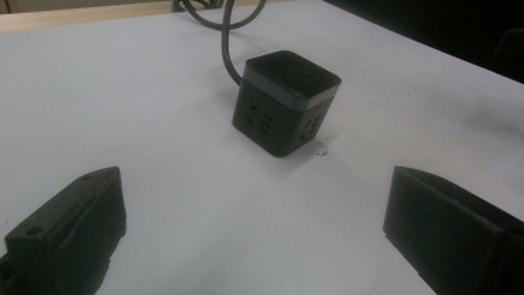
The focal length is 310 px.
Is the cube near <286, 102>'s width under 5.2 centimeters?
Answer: no
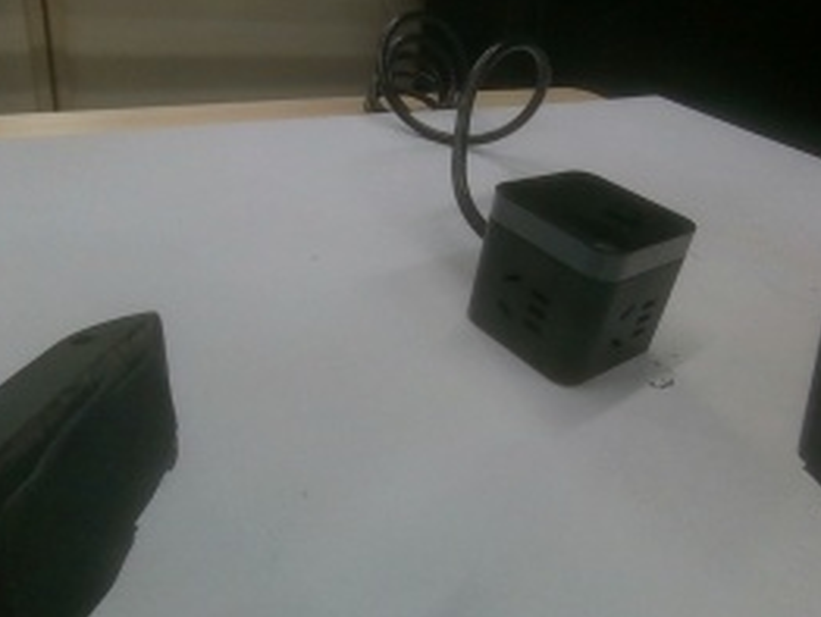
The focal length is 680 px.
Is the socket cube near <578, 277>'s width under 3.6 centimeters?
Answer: no
